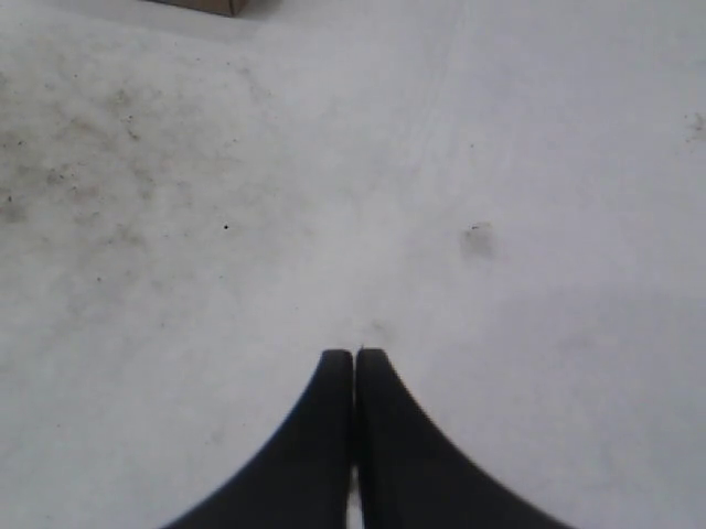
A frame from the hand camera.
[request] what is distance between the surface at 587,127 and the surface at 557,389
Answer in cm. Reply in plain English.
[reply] The distance of the surface at 587,127 from the surface at 557,389 is about 15 centimeters.
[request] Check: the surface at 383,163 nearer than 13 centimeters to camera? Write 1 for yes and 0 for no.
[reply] 0
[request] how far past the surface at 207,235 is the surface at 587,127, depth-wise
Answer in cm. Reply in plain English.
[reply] The surface at 587,127 sits deeper in the scene than the surface at 207,235, by 5 centimeters.
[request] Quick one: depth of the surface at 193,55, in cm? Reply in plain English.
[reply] The depth of the surface at 193,55 is 32 centimeters.
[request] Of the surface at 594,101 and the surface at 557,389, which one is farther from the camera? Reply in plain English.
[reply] Given the surface at 557,389 and the surface at 594,101, the farther one from the lens is the surface at 594,101.
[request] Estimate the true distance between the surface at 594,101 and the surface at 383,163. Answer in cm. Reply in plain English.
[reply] The actual distance between the surface at 594,101 and the surface at 383,163 is close to 13 centimeters.
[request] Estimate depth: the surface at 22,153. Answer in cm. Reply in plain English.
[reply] From the lens, the surface at 22,153 is about 27 centimeters away.
